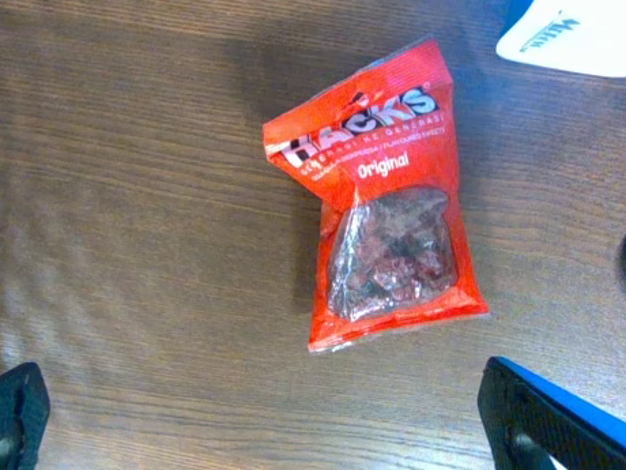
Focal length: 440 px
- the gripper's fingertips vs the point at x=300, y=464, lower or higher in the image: higher
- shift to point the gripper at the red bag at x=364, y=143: 50mm right, then 12mm up
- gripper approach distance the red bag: 151mm
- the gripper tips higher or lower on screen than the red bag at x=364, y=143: lower
